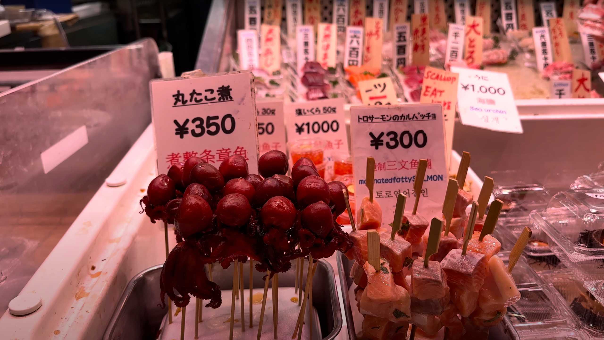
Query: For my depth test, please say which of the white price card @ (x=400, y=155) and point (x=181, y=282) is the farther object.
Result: the white price card @ (x=400, y=155)
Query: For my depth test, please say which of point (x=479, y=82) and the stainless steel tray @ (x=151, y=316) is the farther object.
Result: point (x=479, y=82)
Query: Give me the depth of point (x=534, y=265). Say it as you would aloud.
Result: fifty-seven centimetres
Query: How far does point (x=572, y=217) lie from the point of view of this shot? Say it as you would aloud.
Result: fifty-four centimetres
